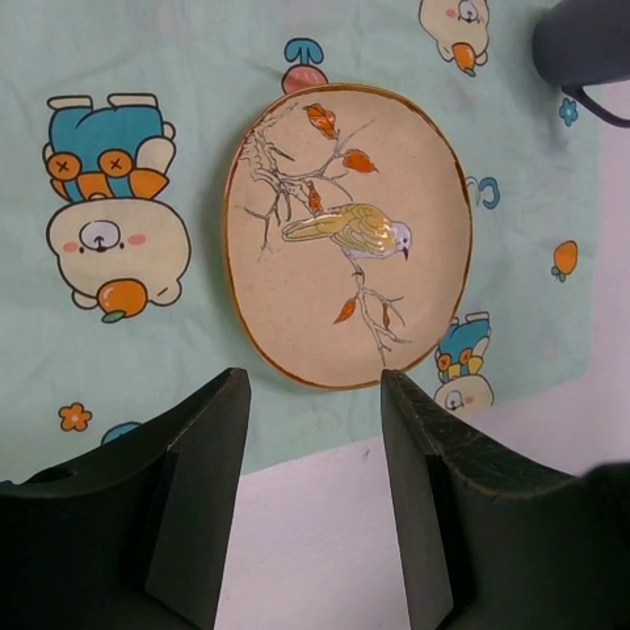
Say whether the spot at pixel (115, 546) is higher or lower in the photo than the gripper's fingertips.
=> lower
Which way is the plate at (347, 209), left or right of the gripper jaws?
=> right
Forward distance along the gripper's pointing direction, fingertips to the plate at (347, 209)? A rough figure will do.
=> roughly 19 cm
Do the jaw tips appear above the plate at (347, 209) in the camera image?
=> no
